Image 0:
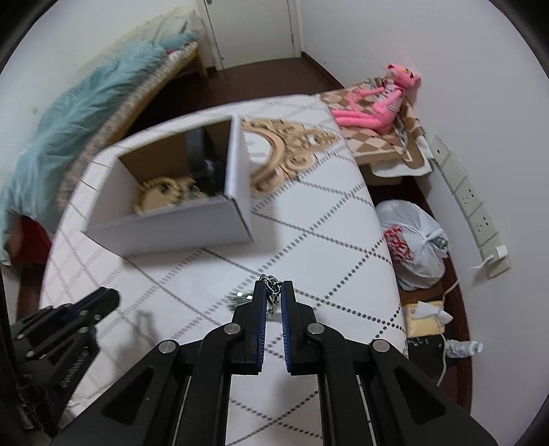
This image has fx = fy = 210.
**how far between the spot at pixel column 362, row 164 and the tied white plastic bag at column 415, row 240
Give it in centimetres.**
26.2 cm.

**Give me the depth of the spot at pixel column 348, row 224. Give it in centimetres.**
20.3 cm.

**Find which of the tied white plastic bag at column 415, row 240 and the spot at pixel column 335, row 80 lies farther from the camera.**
The spot at pixel column 335, row 80.

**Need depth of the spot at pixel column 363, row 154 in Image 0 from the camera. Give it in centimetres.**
55.5 cm.

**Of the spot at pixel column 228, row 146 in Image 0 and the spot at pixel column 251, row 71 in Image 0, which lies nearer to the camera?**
The spot at pixel column 228, row 146 in Image 0.

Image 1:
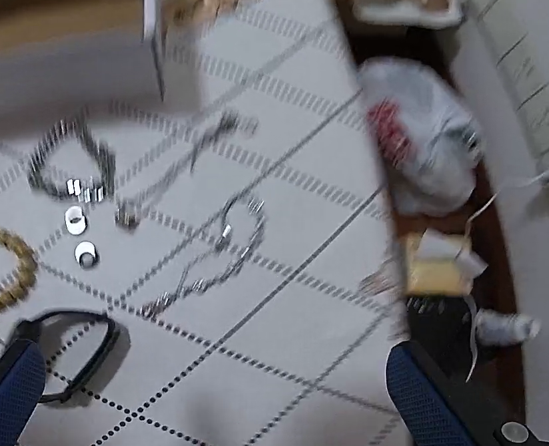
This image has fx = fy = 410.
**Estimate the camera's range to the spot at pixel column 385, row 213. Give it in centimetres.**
26.8 cm.

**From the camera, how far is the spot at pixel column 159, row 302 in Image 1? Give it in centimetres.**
23.1 cm.

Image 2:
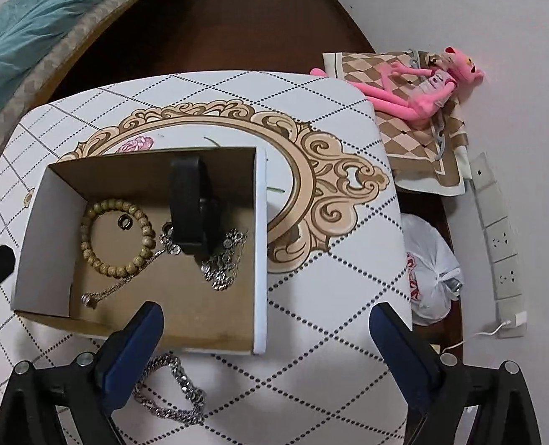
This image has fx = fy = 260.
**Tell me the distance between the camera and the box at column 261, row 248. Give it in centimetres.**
13.2 cm.

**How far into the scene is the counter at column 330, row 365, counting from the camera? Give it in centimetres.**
17.4 cm.

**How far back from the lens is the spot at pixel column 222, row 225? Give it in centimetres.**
20.5 cm.

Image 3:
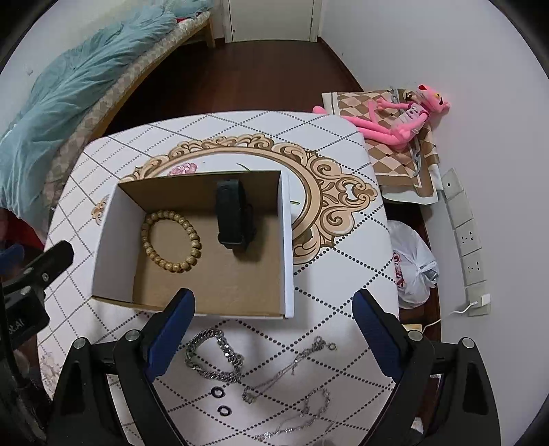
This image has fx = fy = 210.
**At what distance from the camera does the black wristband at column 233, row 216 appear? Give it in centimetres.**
17.3 cm.

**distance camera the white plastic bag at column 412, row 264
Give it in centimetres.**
48.5 cm.

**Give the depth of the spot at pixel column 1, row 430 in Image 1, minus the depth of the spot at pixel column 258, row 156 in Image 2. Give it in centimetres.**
-8.1 cm.

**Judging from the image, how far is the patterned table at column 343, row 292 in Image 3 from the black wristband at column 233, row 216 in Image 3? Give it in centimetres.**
13.5 cm.

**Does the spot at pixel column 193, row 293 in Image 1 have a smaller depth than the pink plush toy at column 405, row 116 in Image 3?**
Yes.

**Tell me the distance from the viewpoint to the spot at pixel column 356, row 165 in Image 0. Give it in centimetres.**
24.4 cm.

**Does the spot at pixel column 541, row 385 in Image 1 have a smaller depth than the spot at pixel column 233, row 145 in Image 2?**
No.

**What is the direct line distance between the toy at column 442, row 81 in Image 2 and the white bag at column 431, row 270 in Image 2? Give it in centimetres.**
46.8 cm.

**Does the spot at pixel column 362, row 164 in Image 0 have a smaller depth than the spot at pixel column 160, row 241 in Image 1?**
No.

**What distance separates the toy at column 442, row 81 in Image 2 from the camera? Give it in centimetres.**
47.7 cm.

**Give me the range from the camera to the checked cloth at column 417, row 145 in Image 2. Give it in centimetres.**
55.4 cm.

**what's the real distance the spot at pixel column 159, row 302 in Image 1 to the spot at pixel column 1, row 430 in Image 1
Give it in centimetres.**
16.1 cm.

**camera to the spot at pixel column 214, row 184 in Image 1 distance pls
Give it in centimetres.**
25.4 cm.

